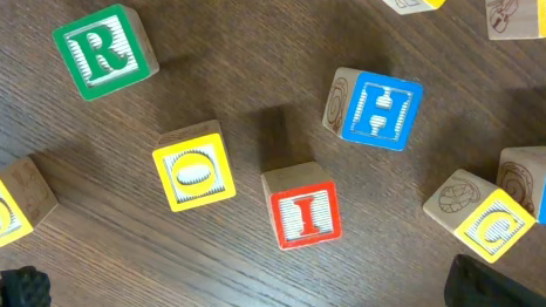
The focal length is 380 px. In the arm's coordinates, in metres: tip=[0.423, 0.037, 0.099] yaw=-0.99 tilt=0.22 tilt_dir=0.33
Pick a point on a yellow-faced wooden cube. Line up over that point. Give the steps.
Yellow-faced wooden cube: pixel (190, 155)
Where the gripper would land: (223, 188)
Gap right in the image ≈ -0.014 m
Gap up in the image ≈ 0.015 m
Image right, in the arm's axes = (cos(yaw), sin(yaw)) = (cos(-0.99), sin(-0.99)) = (0.549, -0.836)
Image up, in the arm's axes = (-sin(yaw), cos(yaw)) = (0.836, 0.549)
Move = gap right × image right + gap up × image up = -0.014 × (0.549, -0.836) + 0.015 × (0.836, 0.549) = (0.005, 0.020) m
Target = tip + move = (0.423, 0.037) + (0.005, 0.020) = (0.428, 0.057) m
Length of the move = √(0.005² + 0.020²) = 0.021 m
Already lined up (within 0.02 m)? 0.021 ≥ 0.02, so no
